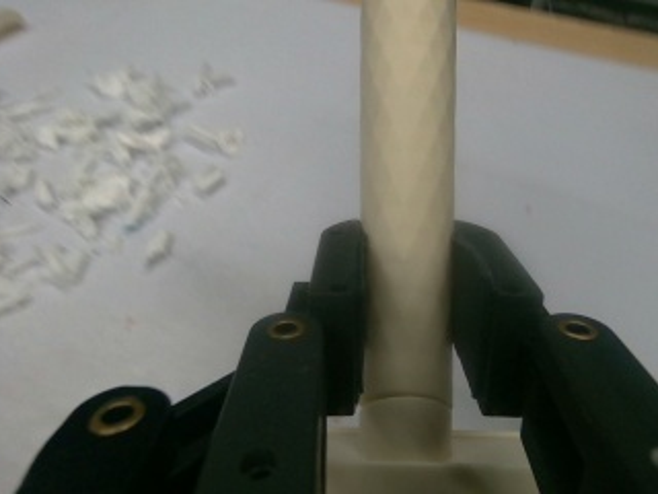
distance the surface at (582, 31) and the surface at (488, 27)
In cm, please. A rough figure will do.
8cm

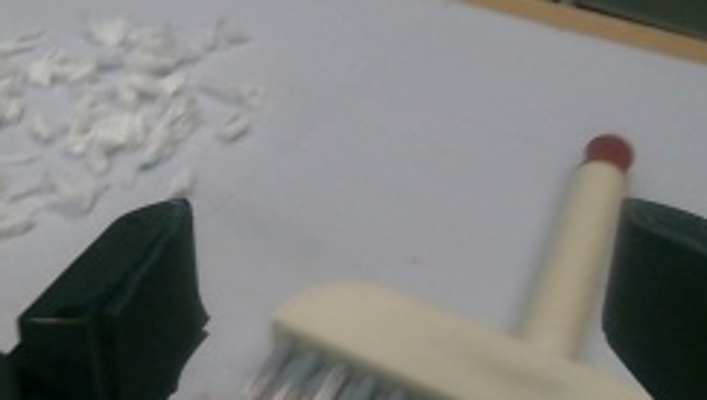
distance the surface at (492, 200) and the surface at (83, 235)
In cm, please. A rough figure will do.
17cm

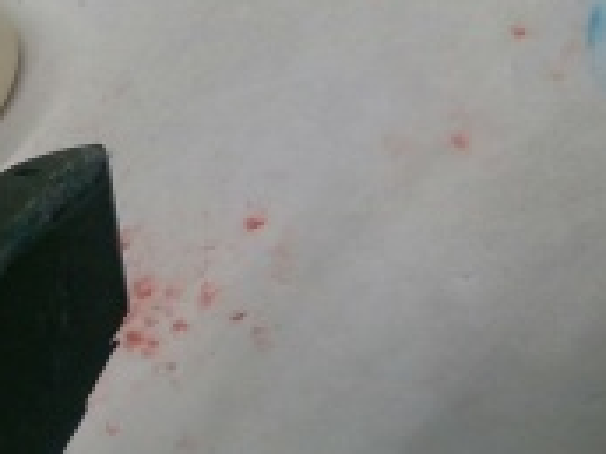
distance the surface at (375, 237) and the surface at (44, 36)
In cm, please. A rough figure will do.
13cm

